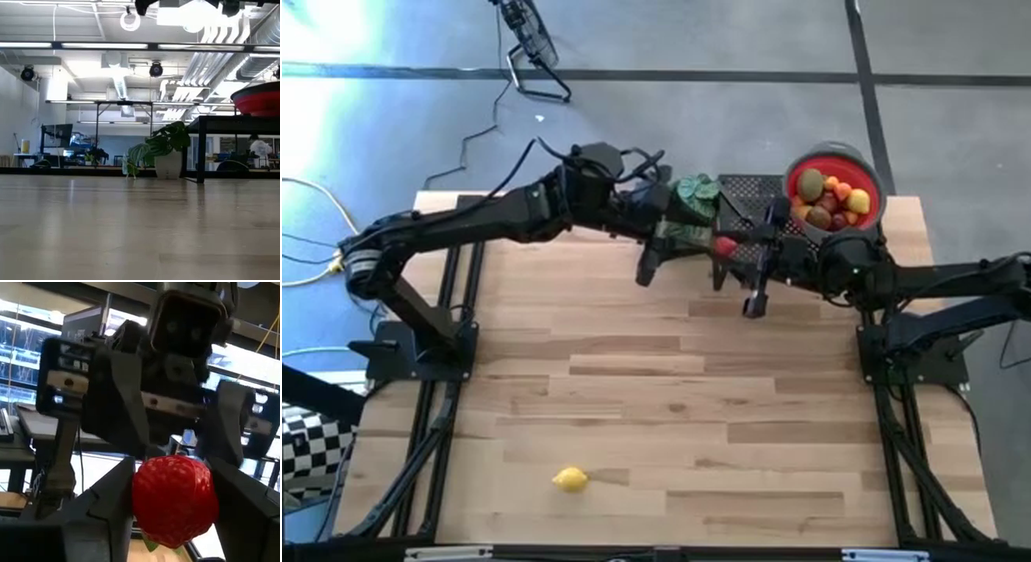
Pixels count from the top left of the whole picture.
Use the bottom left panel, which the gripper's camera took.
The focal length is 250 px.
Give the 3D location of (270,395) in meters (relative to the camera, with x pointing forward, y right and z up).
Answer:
(0.189, 0.100, 0.021)

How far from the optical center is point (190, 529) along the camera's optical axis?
3.22 inches

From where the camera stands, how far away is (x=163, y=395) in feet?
0.612

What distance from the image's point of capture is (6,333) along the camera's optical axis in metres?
3.215

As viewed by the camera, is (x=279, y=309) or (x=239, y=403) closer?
(x=239, y=403)

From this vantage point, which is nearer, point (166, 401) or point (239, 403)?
point (239, 403)

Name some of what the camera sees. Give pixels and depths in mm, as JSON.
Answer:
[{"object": "red toy strawberry", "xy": [174, 500], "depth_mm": 80}]

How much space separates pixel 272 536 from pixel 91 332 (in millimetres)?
1053

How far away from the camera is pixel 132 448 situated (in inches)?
4.72

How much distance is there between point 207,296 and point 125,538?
0.552 ft

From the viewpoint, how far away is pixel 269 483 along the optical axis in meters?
3.204

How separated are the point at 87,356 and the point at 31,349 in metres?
3.556

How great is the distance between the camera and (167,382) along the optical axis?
18.8 cm

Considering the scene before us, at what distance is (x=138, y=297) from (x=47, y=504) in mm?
3294

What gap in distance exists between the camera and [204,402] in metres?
0.191

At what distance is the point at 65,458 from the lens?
588mm

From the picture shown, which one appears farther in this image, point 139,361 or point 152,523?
point 139,361

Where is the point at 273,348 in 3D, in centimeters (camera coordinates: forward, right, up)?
(386.9, 211.2, 116.3)
